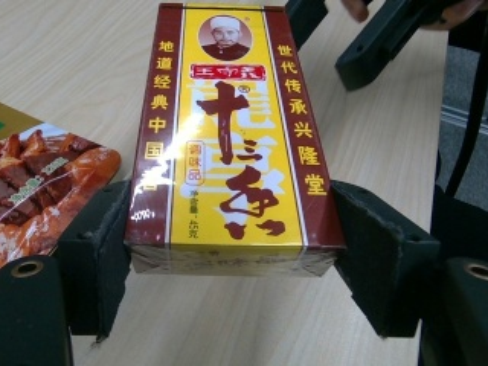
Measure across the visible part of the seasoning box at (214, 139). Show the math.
Real span ≈ 4.8 cm
Edge pixels: (138, 137), (318, 142)
Span in the image = √((318 − 138)² + (142 − 137)²) = 180 px
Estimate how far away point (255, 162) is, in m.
0.08
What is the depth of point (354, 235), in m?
0.07
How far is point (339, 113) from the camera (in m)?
0.25
